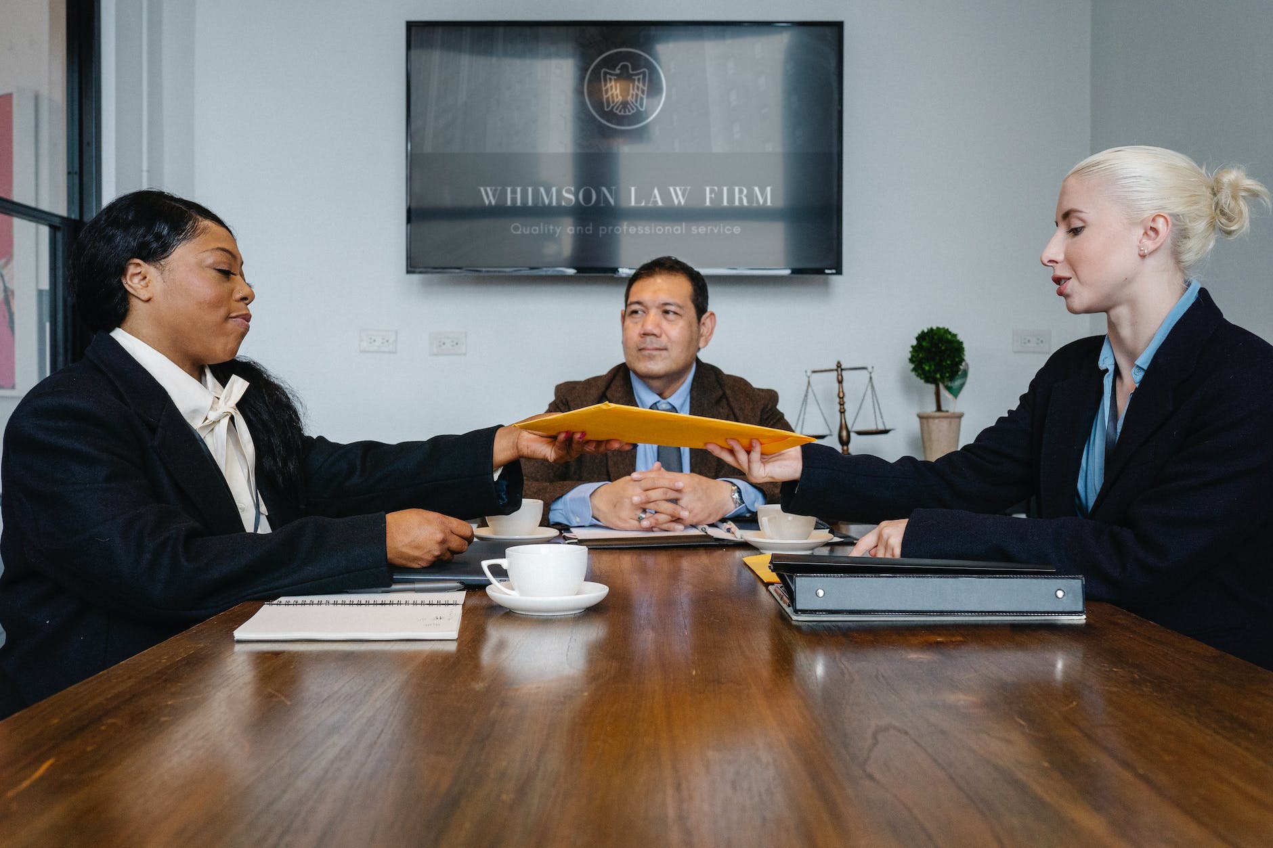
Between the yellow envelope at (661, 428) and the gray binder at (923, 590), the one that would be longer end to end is the yellow envelope.
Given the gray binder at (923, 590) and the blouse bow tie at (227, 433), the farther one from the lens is the blouse bow tie.
